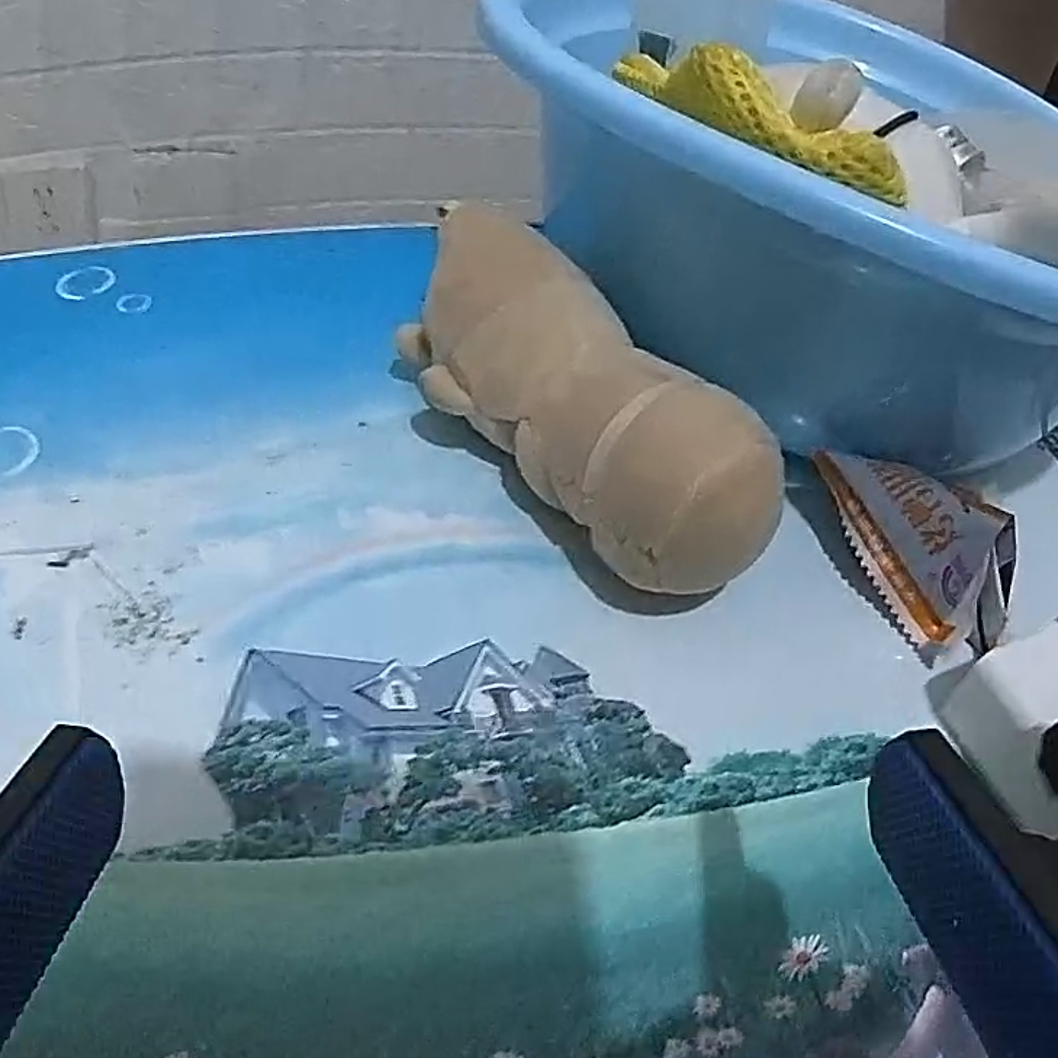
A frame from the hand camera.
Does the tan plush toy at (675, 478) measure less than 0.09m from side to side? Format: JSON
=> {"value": true}
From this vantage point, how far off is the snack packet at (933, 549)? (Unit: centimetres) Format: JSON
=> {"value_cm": 19.4}
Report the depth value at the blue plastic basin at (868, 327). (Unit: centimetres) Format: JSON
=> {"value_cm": 18.6}
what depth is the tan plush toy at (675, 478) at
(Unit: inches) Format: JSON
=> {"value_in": 6.9}
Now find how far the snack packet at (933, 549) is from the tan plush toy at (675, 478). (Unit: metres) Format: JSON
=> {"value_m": 0.074}
